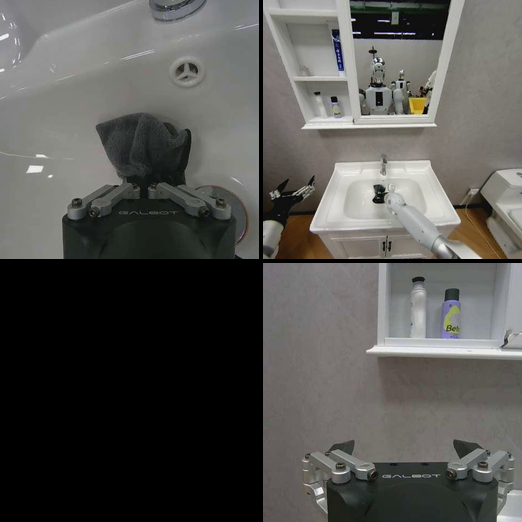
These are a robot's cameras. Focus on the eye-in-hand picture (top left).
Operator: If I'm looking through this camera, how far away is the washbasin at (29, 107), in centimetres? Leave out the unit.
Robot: 24.5
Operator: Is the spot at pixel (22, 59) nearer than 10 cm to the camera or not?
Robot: No.
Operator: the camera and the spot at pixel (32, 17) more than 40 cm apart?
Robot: No.
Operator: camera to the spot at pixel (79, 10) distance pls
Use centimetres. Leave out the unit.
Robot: 21.6
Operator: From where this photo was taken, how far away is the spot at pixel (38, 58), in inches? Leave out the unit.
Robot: 9.5
